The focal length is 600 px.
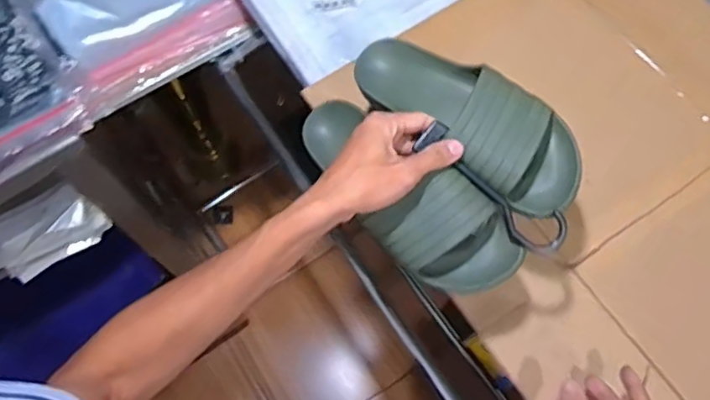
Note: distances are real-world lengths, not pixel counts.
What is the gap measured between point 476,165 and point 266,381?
1.256m

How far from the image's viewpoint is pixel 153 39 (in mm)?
909

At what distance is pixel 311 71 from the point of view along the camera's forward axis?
2.571ft

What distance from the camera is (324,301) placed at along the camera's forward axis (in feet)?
5.463

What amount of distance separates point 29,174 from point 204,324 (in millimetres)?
332

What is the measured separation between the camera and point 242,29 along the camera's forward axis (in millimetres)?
912

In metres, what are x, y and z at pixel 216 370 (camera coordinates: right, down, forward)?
(-0.373, 0.459, 1.619)

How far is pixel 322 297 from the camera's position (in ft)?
5.456

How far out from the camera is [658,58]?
0.758m

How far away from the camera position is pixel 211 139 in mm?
1763

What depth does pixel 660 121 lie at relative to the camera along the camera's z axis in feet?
2.411

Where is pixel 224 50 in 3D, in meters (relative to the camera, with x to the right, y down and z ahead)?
(-0.201, -0.231, 0.924)

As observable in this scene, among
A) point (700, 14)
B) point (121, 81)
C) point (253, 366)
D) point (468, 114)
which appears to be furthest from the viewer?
point (253, 366)

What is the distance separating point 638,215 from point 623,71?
20.0 cm

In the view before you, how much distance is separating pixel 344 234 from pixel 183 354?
931 mm

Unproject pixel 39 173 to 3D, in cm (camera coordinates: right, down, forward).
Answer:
(-36.4, -3.1, 69.4)

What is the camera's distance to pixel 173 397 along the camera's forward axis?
158.6 cm

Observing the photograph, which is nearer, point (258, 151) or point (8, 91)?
point (8, 91)

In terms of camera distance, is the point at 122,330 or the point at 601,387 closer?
the point at 122,330

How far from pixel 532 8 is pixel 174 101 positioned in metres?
1.105

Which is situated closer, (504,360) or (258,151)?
(504,360)

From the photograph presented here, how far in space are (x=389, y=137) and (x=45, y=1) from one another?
0.686 meters

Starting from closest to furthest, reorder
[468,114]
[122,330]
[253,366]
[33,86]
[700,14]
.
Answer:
[122,330]
[468,114]
[33,86]
[700,14]
[253,366]
